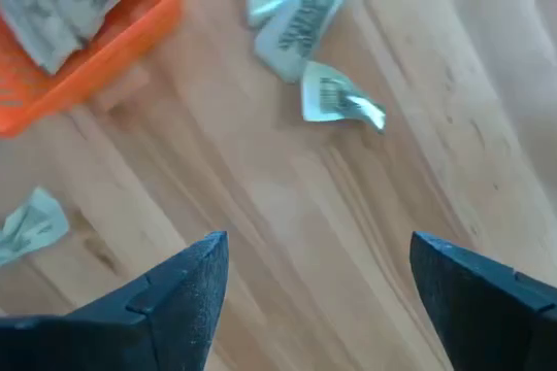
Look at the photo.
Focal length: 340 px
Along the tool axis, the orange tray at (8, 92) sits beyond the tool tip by 7.8 cm.
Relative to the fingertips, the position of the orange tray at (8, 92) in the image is higher.
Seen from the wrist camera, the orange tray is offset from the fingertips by 15.4 cm to the left.
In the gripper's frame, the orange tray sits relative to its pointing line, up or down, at 4.1 cm up.
